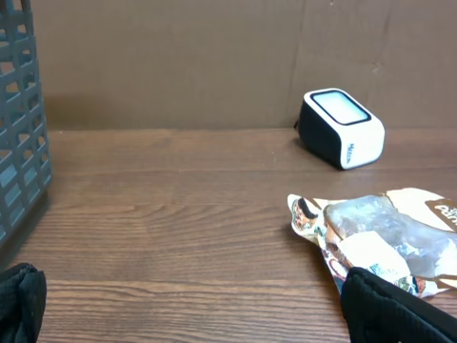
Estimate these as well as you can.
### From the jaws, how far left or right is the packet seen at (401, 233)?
Right: 20.8cm.

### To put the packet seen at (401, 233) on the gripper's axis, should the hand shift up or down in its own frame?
Down.

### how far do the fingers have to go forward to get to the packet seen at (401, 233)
Roughly 17.1cm.

